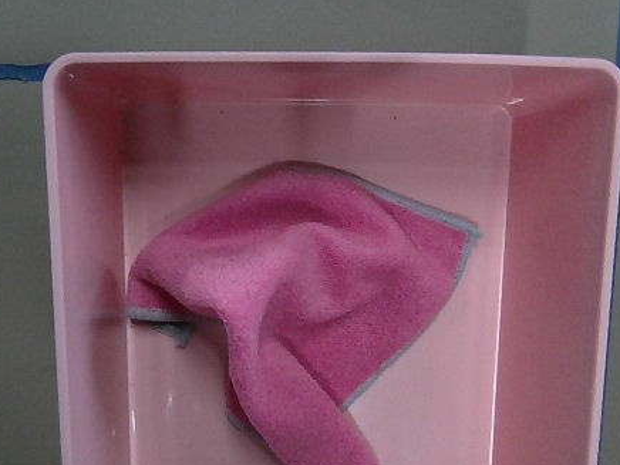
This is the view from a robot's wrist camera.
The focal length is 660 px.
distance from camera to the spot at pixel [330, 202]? 36.9 centimetres
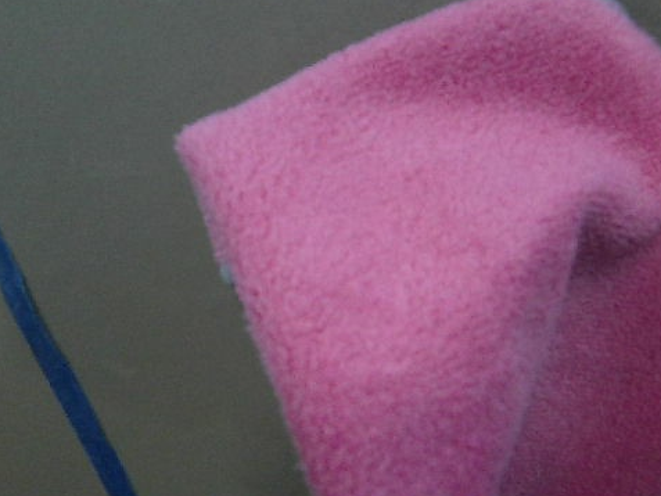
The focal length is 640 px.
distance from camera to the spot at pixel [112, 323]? 19.8 centimetres
